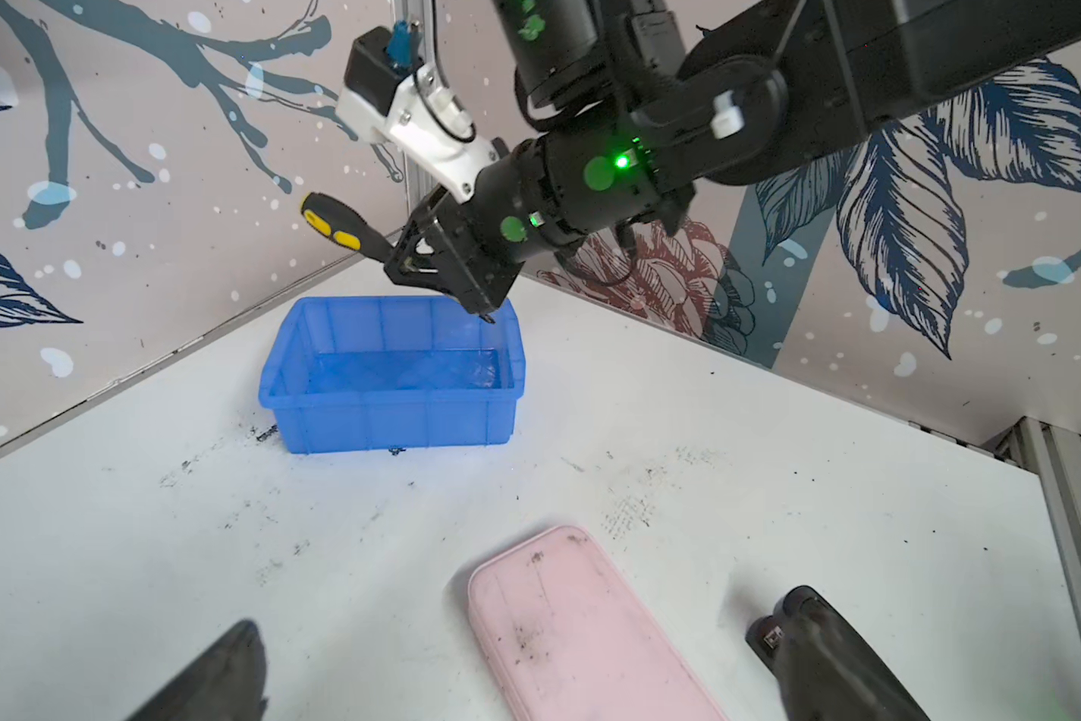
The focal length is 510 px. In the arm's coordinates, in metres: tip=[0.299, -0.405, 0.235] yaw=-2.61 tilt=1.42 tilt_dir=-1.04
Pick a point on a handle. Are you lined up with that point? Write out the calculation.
Handle: at (331, 215)
Where the gripper would land if lowered straight down: below the picture
Offset right in the picture ~ -0.126 m
Offset up in the picture ~ 0.297 m
Picture right, in the arm's axes = (cos(yaw), sin(yaw)) = (cos(-2.61), sin(-2.61)) = (-0.862, -0.507)
Picture up, in the arm's axes = (-sin(yaw), cos(yaw)) = (0.507, -0.862)
Move = offset right * picture right + offset up * picture up = -0.126 * (-0.862, -0.507) + 0.297 * (0.507, -0.862) = (0.259, -0.192) m
Target = tip + move = (0.299, -0.405) + (0.259, -0.192) = (0.558, -0.597) m
Distance to move = sqrt(0.259**2 + (-0.192)**2) = 0.322 m
Lined up (within 0.02 m)? 0.322 >= 0.02, so no
